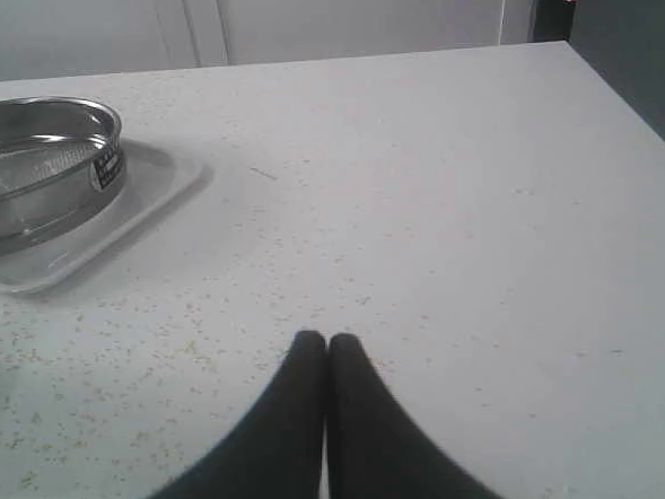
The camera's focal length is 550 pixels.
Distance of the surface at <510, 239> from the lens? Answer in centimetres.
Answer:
Roughly 40 centimetres from the viewpoint.
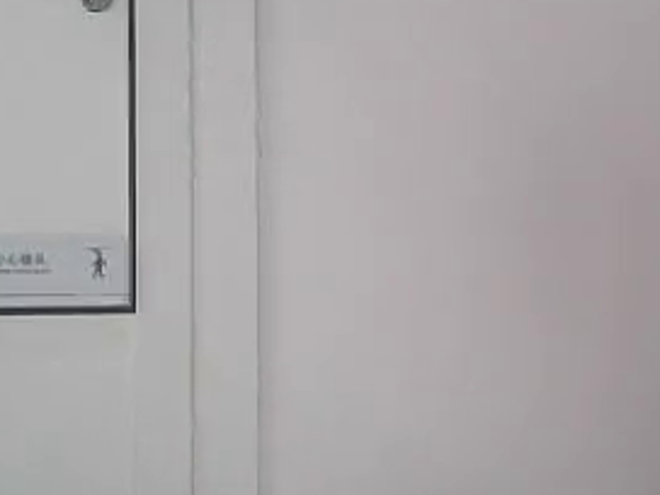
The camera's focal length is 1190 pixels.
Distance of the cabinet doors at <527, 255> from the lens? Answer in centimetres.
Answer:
Roughly 116 centimetres from the viewpoint.
